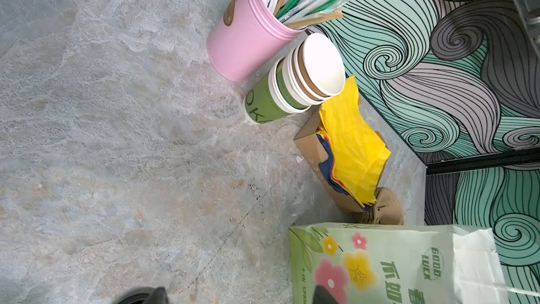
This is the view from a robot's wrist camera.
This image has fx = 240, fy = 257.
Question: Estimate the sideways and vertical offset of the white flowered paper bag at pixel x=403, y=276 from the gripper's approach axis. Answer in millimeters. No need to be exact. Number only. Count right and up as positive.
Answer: +200, -170

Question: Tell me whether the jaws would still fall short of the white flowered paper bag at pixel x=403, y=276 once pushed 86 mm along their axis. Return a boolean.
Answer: true

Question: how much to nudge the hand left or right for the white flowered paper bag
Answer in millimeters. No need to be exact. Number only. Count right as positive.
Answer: +200

